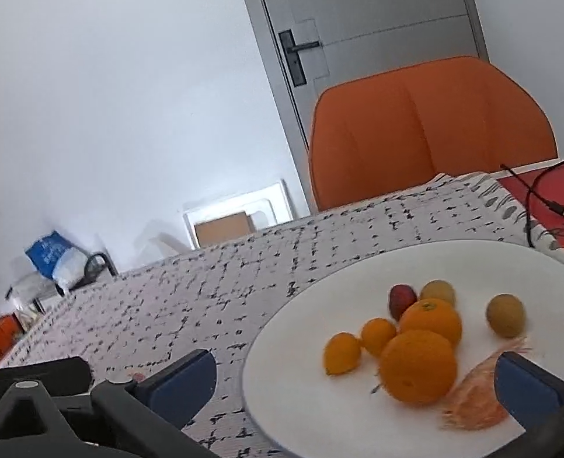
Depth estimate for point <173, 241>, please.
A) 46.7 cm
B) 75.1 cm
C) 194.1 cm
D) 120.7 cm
C
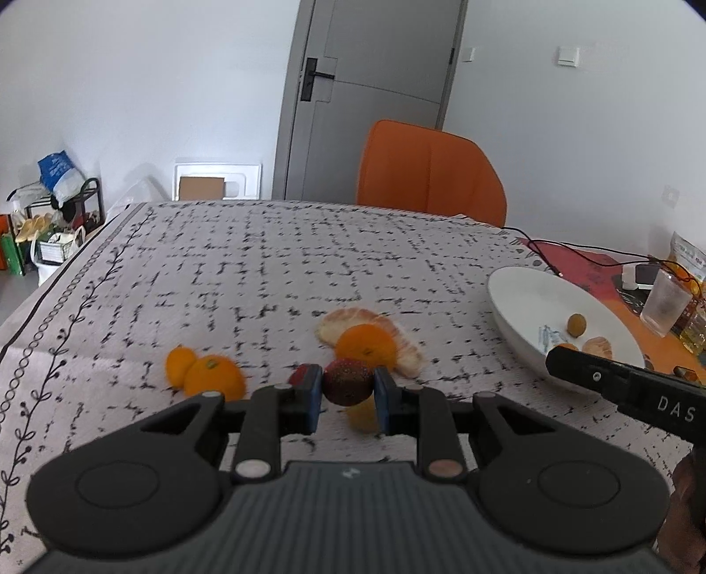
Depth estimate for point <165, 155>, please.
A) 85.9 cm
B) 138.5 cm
B
